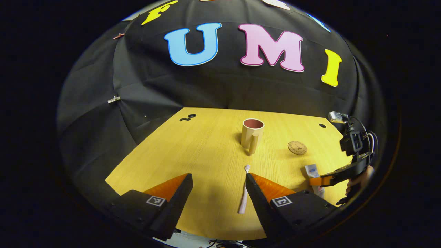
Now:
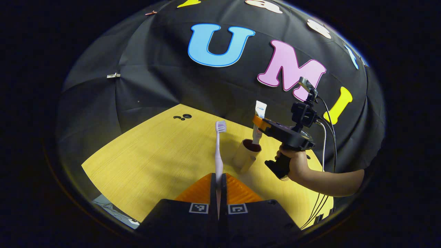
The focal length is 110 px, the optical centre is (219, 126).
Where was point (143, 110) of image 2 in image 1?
[152, 121]
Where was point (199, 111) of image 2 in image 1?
[203, 108]
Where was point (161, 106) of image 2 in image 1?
[168, 114]
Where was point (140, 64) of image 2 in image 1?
[135, 83]
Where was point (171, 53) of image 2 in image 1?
[157, 65]
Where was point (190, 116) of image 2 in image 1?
[195, 115]
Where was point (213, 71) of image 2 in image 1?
[200, 68]
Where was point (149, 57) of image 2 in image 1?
[140, 74]
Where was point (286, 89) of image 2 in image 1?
[272, 64]
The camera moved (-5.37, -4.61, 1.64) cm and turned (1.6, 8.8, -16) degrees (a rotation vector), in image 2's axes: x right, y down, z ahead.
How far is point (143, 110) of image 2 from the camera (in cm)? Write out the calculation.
Same point in image 1: (152, 121)
Lens distortion: too large to triangulate
Depth by eye ≈ 58.7 cm
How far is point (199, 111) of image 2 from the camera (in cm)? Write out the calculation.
Same point in image 1: (203, 108)
Lens distortion: small
Without the rotation = (203, 108) rotated by (-1.6, -8.8, 16) degrees = (191, 104)
Parallax in x = 191 - 199 = -8 px, too small to triangulate
Depth by eye ≈ 70.2 cm
